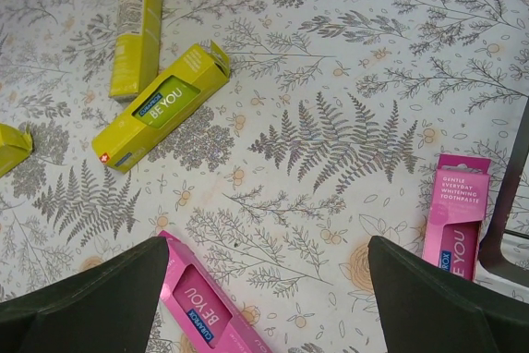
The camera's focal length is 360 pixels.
Measured horizontally, which side edge of the photo is a shorter distance from the dish rack seen at (x=492, y=258): right or left?
Answer: right
If the arm reached for the image centre instead of the yellow toothpaste box seen at (x=4, y=147), which way would it need to shift to reach the yellow toothpaste box seen at (x=4, y=147), left or right?
Answer: left
A crop window starts centred on the image; to bring it closer to the dish rack seen at (x=492, y=258), should it slide right or left?
Answer: right
